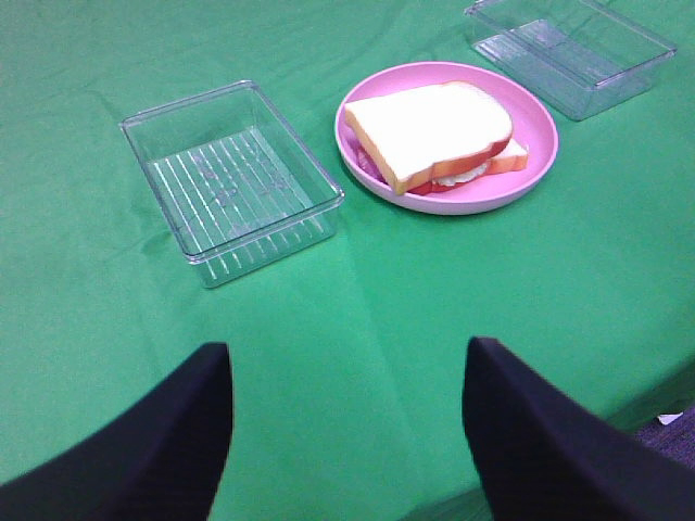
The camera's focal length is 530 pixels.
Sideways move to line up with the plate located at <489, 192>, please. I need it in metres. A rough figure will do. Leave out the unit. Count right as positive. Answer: 0.14
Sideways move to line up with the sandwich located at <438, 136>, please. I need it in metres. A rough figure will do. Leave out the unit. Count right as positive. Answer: 0.09
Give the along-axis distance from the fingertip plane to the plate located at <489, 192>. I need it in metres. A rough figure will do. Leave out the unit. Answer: 0.37
